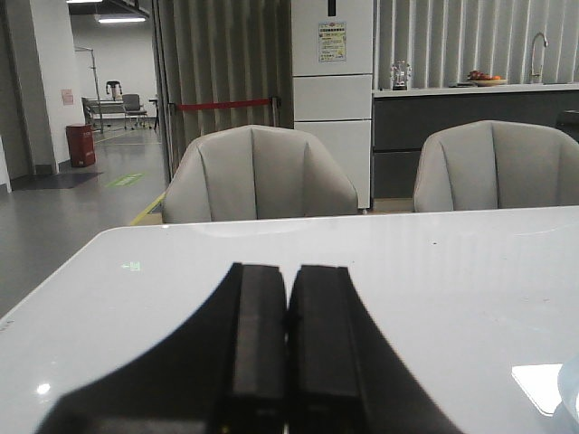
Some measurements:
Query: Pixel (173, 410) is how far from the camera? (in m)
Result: roughly 0.062 metres
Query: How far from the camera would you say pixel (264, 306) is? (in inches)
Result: roughly 3.8 inches
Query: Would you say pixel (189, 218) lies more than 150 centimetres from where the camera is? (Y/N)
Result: N
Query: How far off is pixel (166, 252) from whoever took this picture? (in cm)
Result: roughly 76.5 centimetres
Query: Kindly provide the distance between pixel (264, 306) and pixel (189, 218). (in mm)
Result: roughly 1003 millimetres
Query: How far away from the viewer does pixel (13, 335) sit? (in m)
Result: roughly 0.528 metres
